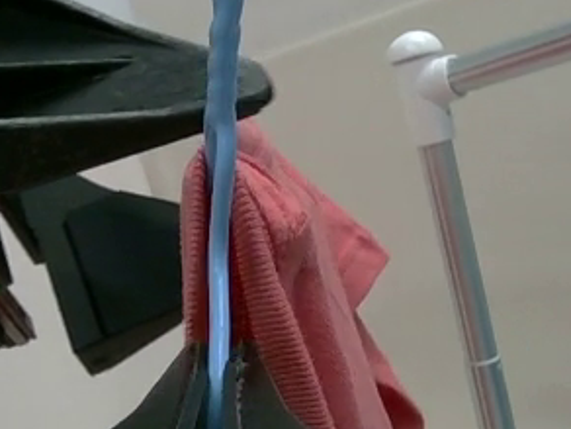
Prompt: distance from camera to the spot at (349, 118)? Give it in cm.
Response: Roughly 78.0 centimeters from the viewpoint.

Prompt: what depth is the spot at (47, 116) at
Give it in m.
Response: 0.179 meters.

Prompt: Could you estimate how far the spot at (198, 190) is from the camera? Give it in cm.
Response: 14.5 centimeters, roughly.

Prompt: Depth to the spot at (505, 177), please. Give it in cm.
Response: 69.7 centimeters from the camera.

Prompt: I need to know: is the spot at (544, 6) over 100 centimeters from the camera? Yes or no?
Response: No

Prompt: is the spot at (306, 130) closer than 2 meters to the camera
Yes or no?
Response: Yes

